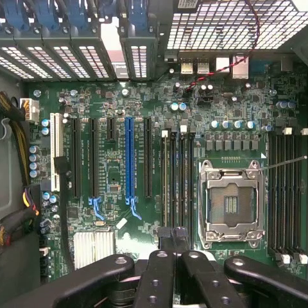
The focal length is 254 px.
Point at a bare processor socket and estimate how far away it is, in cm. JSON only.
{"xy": [229, 201], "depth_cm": 29.0}
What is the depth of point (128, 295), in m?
0.094
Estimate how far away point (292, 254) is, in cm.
28.1
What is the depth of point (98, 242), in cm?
28.4
